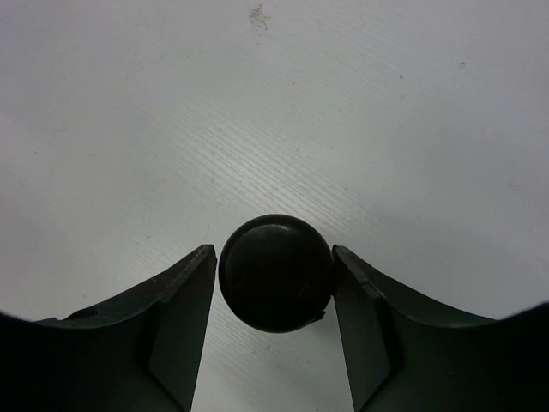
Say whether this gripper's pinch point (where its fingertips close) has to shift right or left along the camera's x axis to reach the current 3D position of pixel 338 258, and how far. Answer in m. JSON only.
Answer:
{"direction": "right", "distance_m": 0.025}

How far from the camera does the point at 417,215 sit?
0.210 m

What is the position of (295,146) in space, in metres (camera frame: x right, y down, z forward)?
(0.016, -0.038, 0.223)

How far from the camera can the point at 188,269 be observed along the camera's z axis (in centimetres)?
11.1

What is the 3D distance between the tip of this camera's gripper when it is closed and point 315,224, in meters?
0.073

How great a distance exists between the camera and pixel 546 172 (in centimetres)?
20.4

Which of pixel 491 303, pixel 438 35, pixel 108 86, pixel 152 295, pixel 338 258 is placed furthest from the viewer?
pixel 108 86

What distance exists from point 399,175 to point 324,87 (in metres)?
0.076

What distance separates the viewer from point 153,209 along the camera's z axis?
229 mm

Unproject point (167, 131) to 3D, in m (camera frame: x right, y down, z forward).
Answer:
(-0.072, -0.051, 0.234)

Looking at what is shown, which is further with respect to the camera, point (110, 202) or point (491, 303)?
point (110, 202)

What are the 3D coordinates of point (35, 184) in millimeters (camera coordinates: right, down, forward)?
(-170, -14, 241)

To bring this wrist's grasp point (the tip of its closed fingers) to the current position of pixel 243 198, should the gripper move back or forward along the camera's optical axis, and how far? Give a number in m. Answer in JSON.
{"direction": "forward", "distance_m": 0.074}

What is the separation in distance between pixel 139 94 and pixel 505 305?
0.274 m

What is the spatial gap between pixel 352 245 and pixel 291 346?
7.4cm

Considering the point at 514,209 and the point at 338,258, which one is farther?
the point at 514,209

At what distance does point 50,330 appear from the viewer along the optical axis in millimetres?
44

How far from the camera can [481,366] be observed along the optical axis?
45 mm

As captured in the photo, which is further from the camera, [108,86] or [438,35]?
[108,86]

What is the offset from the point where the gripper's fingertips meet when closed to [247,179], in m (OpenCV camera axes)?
(-0.016, -0.037, 0.075)

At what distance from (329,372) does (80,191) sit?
0.206 m

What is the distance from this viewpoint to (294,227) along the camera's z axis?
0.379ft

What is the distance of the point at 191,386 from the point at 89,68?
0.236m

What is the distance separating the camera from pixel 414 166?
213 millimetres

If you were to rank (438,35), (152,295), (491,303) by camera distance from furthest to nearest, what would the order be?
1. (438,35)
2. (491,303)
3. (152,295)

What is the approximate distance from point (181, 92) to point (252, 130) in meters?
0.059

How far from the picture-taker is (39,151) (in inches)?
9.58
